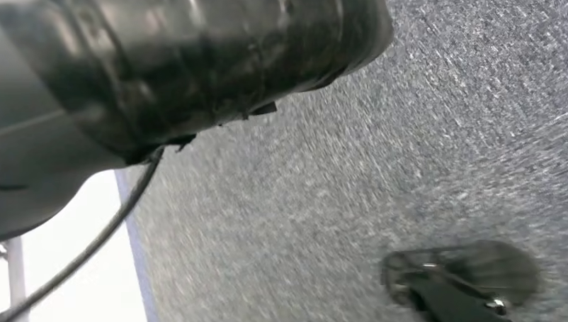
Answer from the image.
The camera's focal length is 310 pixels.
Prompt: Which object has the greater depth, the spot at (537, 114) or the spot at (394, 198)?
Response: The spot at (394, 198) is the more distant one.

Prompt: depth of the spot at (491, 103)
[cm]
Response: Roughly 28.7 centimeters.

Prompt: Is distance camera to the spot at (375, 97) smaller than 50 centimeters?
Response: yep

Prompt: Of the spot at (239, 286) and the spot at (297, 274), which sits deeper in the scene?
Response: The spot at (239, 286).

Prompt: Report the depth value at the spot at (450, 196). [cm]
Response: 30.5 centimeters, roughly.

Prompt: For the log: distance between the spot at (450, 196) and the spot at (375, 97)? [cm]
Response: approx 14.5 centimeters

